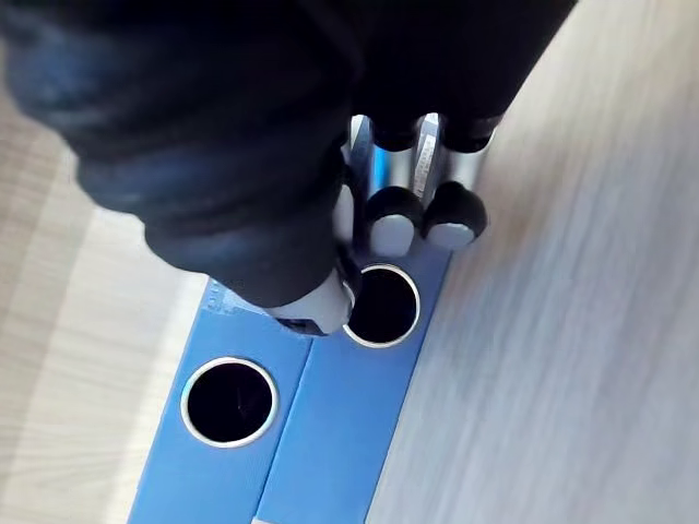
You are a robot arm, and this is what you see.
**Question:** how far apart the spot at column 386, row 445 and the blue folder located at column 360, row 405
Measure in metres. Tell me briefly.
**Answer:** Best guess: 0.022 m.

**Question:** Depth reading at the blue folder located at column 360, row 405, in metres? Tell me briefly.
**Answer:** Approximately 0.142 m.

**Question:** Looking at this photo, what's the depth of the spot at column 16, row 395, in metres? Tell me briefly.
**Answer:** That's 0.247 m.

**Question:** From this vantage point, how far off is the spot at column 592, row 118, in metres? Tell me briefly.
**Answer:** Depth: 0.134 m.

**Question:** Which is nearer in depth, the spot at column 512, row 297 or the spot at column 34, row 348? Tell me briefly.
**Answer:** The closer one is the spot at column 512, row 297.

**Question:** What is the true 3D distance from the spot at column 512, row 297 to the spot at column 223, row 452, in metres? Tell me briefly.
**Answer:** They're about 0.137 m apart.

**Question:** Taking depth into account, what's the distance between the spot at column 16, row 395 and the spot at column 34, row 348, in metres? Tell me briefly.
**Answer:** Best guess: 0.038 m.

